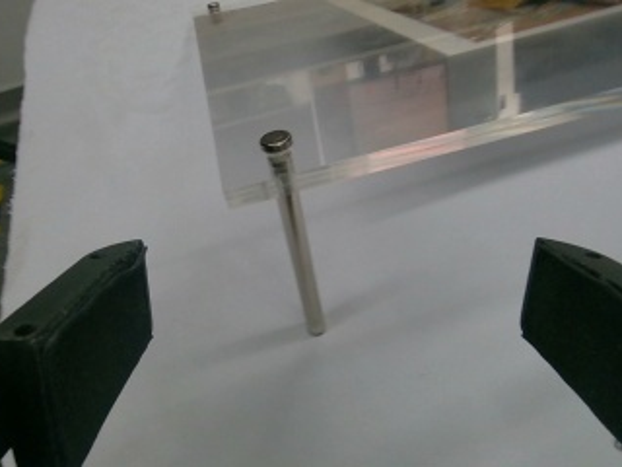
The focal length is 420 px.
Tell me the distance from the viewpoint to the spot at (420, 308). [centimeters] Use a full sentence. The depth of the spot at (420, 308) is 15.1 centimeters.
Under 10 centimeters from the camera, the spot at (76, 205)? no
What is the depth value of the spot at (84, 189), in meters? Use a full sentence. From the viewpoint of this photo, the spot at (84, 189) is 0.203 meters away.
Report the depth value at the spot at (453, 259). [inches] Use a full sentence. The spot at (453, 259) appears at a camera distance of 6.4 inches.
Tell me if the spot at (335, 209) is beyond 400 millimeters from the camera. no
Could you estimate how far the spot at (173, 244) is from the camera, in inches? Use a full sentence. The camera sees the spot at (173, 244) at a depth of 7.0 inches.
